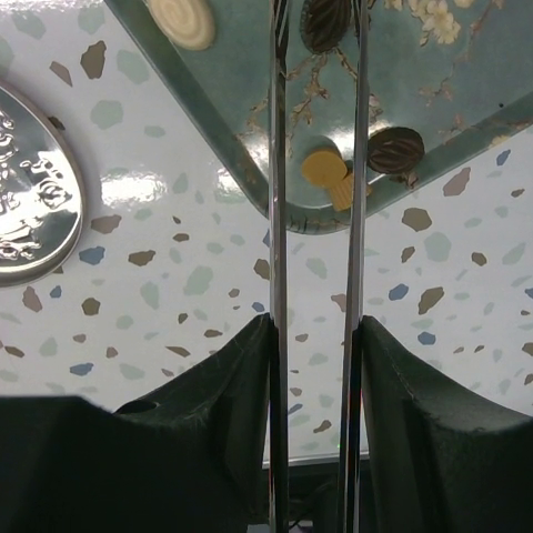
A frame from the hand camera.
how much to nudge the hand left or right for the tray at (519, 58)
=> Right: 0.113 metres
So is the round tin lid at (18, 178) left of the fingers, or right of them?
=> Left
Along the gripper's pointing direction, would the tray at (519, 58) lie beyond a 0.07 metres advance?
=> Yes
